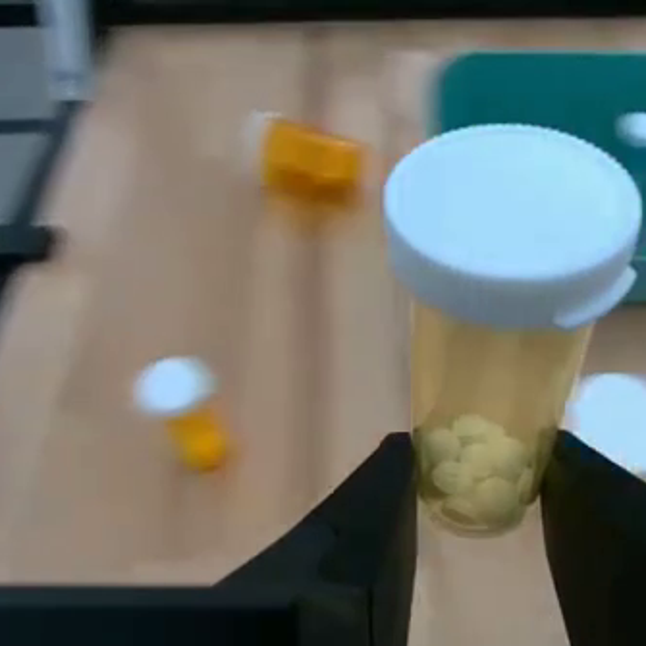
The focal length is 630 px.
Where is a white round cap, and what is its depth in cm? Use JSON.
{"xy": [511, 199], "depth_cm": 6.1}
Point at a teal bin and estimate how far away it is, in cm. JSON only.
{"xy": [567, 93], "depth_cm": 38.2}
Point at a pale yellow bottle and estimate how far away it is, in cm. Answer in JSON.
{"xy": [176, 384], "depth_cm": 25.3}
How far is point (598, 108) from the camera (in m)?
0.390
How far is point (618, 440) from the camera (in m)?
0.237
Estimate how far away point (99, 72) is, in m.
0.485
